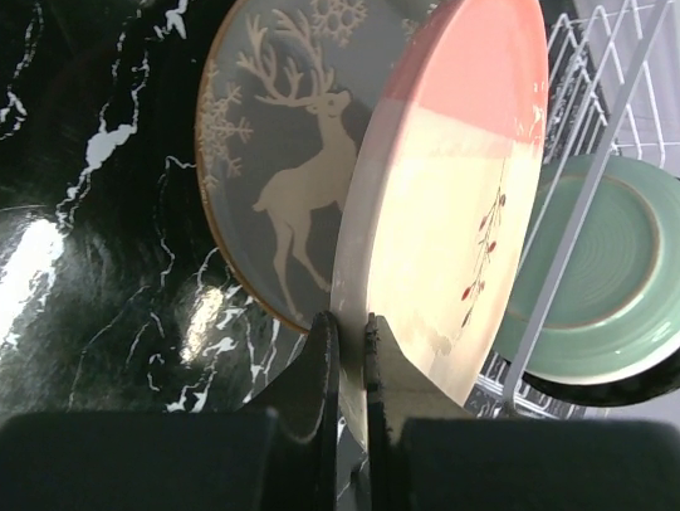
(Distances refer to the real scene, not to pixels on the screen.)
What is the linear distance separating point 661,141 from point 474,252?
0.558 meters

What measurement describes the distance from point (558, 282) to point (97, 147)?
0.317 m

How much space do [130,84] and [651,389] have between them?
39.5cm

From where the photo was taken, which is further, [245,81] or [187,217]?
[187,217]

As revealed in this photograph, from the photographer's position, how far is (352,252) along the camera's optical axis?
0.421ft

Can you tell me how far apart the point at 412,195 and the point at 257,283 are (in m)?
0.100

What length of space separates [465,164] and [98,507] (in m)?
0.188

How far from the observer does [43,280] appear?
0.763ft

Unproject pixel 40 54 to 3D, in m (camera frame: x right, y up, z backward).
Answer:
(-0.126, 0.085, -0.211)

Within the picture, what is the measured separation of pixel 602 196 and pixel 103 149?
35.3 cm

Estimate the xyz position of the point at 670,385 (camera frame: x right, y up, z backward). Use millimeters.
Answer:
(243, -96, -345)

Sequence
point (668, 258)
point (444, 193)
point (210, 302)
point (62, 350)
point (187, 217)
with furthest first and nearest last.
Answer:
point (668, 258) → point (210, 302) → point (187, 217) → point (62, 350) → point (444, 193)

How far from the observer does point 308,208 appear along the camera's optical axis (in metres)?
0.264

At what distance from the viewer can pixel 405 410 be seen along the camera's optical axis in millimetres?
74

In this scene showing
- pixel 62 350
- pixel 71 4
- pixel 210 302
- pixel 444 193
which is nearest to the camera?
pixel 444 193

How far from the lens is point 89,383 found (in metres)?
0.258

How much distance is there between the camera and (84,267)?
0.244 meters

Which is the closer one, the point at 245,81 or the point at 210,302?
the point at 245,81

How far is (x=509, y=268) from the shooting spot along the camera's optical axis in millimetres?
274

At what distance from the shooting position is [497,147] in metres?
0.220

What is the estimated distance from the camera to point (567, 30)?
522mm

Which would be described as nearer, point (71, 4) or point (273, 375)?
point (71, 4)

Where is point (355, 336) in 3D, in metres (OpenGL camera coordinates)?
(0.004, -0.019, -0.116)
